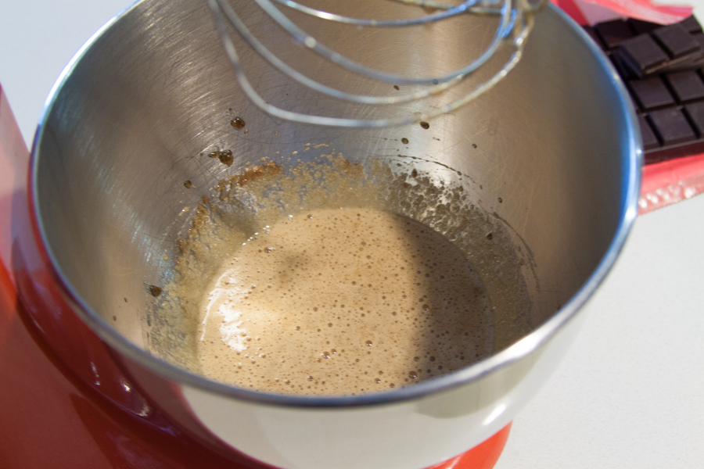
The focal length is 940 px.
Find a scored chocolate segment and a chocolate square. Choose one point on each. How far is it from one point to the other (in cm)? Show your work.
Scored chocolate segment: at (672, 127), depth ≈ 42.7 cm
Chocolate square: at (642, 55), depth ≈ 43.5 cm
Gap across the image ≈ 3.6 cm
Depth gap = 43.5 - 42.7 = 0.8 cm
Straight-line distance = √(gap across the image² + depth gap²) = √(3.6² + 0.8²) = 3.7 cm
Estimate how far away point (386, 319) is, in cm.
38.2
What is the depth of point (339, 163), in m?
0.419
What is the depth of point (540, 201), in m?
0.367
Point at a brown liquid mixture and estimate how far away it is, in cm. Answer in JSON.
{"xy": [329, 281], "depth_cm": 39.6}
